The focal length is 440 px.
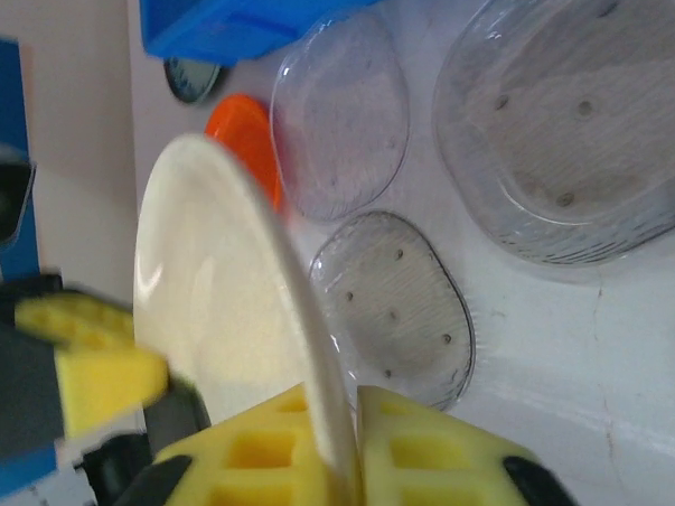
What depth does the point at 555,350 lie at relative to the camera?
23.6 centimetres

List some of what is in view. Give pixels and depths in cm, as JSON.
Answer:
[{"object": "plate", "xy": [216, 306], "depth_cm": 15.7}]

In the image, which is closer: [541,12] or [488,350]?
[541,12]

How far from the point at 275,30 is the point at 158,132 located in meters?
0.335

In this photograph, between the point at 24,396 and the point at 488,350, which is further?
the point at 488,350

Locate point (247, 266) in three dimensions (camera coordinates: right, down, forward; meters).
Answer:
(-0.028, 0.004, 0.140)

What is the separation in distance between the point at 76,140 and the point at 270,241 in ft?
2.448

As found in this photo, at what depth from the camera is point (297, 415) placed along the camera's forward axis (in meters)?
0.076

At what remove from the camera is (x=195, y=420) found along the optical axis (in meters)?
0.172

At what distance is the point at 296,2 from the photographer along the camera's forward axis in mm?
296

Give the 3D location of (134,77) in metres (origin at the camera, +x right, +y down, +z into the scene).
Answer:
(-0.302, -0.262, 0.653)

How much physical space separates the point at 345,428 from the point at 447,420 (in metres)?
0.019

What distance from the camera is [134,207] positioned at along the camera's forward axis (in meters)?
0.750

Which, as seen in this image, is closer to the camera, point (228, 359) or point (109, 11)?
point (228, 359)

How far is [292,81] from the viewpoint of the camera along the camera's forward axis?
37.8cm

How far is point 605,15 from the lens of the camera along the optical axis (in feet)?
0.665

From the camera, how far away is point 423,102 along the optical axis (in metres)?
0.282

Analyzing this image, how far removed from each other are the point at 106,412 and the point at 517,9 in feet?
0.899
